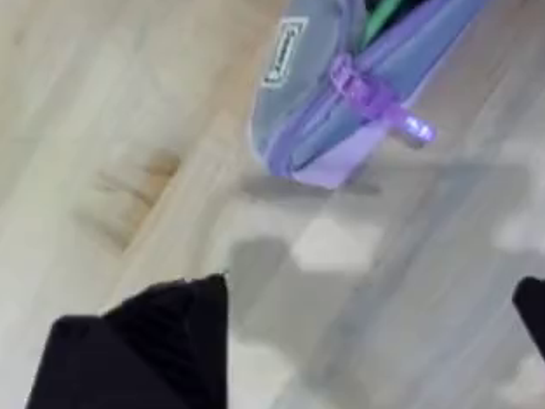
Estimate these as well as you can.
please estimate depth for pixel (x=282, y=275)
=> 40.3 centimetres
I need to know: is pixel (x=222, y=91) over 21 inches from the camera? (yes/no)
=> no
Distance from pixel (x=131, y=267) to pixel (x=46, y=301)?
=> 6.6 centimetres
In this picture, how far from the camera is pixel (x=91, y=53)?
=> 42.5 centimetres
